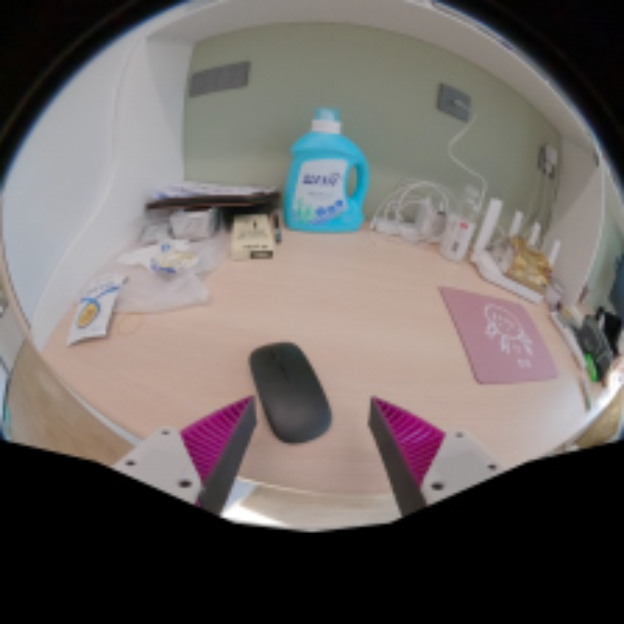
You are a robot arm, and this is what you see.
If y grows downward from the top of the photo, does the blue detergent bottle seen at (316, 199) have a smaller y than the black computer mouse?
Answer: Yes.
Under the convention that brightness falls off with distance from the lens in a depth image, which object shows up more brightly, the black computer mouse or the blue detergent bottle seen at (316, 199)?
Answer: The black computer mouse.
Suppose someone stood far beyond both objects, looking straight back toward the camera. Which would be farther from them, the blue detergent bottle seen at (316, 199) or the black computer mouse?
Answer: The black computer mouse.
